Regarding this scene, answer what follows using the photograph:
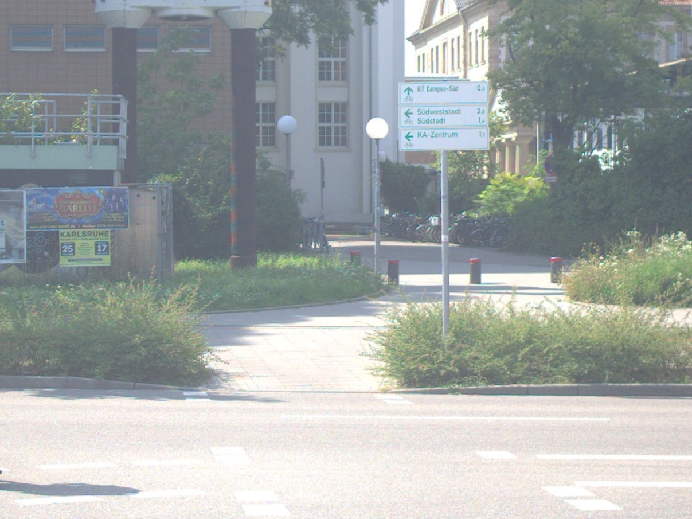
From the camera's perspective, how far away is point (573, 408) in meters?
19.5

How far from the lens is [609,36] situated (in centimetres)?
5812

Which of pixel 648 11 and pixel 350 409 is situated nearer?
pixel 350 409

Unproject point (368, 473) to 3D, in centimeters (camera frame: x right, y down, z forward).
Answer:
(15, 148, 1368)

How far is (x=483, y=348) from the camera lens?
71.0 ft

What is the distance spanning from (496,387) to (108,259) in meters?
12.6

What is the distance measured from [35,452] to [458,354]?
752cm

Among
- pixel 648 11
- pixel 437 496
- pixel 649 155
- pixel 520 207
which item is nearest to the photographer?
pixel 437 496

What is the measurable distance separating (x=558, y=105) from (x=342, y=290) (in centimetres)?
2789

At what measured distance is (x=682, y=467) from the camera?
46.5 feet

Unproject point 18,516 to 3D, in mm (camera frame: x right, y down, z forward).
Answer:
(-1874, 1461, 11184)

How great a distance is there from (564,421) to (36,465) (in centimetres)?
581

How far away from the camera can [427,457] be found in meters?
14.8

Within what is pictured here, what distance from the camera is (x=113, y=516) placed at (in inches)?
445

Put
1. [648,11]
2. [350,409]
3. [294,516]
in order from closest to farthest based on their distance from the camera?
[294,516], [350,409], [648,11]

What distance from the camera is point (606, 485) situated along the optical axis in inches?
511

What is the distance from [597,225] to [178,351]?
117ft

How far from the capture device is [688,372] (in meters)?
21.7

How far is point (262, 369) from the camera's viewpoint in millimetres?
23287

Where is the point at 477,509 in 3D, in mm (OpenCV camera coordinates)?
(766, 1442, 11467)

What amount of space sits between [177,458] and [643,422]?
526 cm

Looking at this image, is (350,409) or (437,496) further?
(350,409)

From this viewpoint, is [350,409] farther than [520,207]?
No
